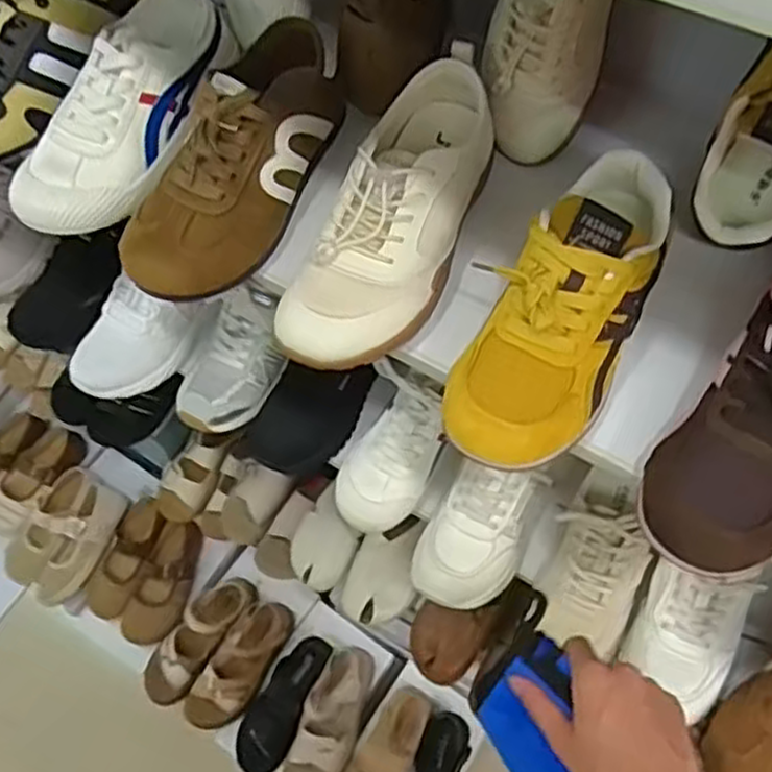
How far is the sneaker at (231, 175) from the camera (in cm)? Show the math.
Edges: (310, 20), (158, 299)
Real span across the line of sight ~ 23.4 cm
Span in pixels = sqrt((310 - 158)**2 + (299 - 20)**2) = 318 px
Focal length ~ 790 px
Depth = focal length * real span / span in pixels = 790 * 23.4 / 318 = 58.1 cm
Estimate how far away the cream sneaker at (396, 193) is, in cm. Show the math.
Edges: (469, 62), (312, 368)
Real span across the line of sight ~ 24.1 cm
Span in pixels = sqrt((469 - 312)**2 + (368 - 62)**2) = 344 px
Depth = focal length * real span / span in pixels = 790 * 24.1 / 344 = 55.3 cm
